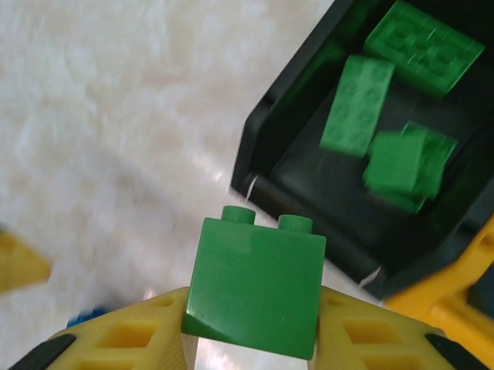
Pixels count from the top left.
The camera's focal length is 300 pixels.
(1) If you widened the canvas to add room next to the green brick at (366, 76) on the side away from the green lego at (255, 293), which edge would you extend, left or right?
Solution: right
(2) Using a heat-style depth colormap where near is light and far is dark, would the green brick at (366, 76) or the green lego at (255, 293) be the darker patch? Answer the green lego at (255, 293) or the green brick at (366, 76).
Solution: the green brick
(3) Is the green lego at (255, 293)'s center x pixel coordinate less than the green brick at (366, 76)'s?
Solution: yes
(4) Suppose a lens blur is added that grows stronger with distance from the camera. Which of the green brick at (366, 76) or the green lego at (255, 293) would be less blurred?
Solution: the green lego
(5) Printing this photo line by line beginning at the top, would the green brick at (366, 76) start printing later than the green lego at (255, 293)?
Solution: no
